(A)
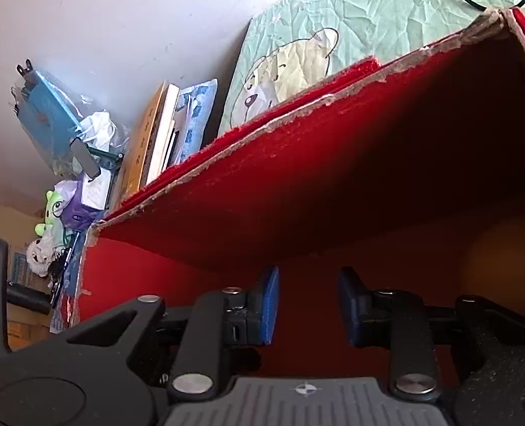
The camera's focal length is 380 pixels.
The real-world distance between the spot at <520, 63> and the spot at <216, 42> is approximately 516 millimetres.
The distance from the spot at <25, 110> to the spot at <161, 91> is 448 millimetres.
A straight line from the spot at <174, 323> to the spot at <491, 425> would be 69 millimetres long.
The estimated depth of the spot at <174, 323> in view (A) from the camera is 86 millimetres.
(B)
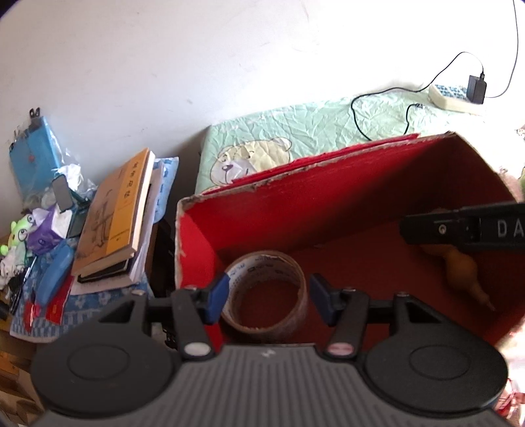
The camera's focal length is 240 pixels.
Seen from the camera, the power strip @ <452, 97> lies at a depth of 414 millimetres.
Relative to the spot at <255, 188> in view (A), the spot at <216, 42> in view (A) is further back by 355 millimetres.
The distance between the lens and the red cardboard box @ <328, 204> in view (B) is 232 millimetres.
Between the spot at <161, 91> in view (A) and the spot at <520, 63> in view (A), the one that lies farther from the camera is the spot at <161, 91> in view (A).
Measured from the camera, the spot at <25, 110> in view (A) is 710 millimetres away.
